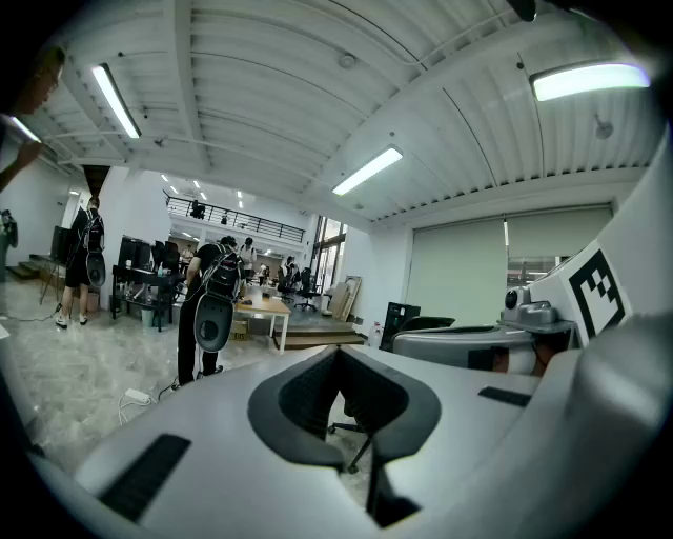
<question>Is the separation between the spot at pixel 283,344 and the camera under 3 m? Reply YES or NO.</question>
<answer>YES</answer>
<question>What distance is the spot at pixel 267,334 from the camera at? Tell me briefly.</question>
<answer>From the viewpoint of this photo, the spot at pixel 267,334 is 2.78 m away.</answer>
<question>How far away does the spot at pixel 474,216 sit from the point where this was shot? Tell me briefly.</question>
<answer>From where the picture was taken, the spot at pixel 474,216 is about 2.05 m away.</answer>
